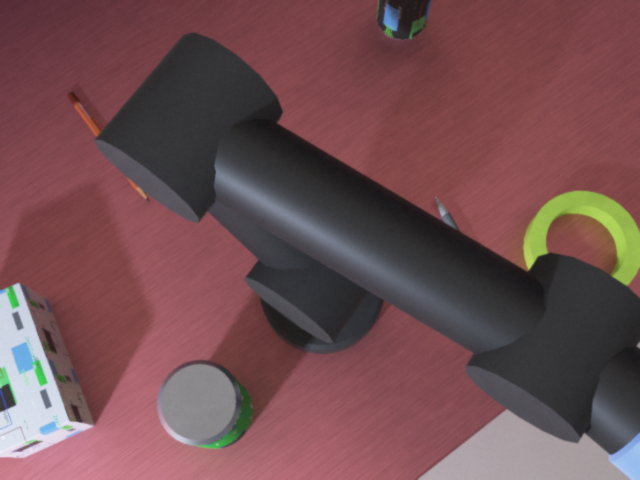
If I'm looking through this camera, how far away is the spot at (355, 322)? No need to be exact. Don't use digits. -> seventy-three centimetres
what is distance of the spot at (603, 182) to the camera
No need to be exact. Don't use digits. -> eighty centimetres
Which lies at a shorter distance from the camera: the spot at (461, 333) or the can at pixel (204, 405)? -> the spot at (461, 333)
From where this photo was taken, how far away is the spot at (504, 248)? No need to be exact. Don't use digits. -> seventy-nine centimetres
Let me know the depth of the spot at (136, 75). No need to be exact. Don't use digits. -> eighty-three centimetres
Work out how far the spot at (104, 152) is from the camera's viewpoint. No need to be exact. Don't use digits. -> fifty-five centimetres
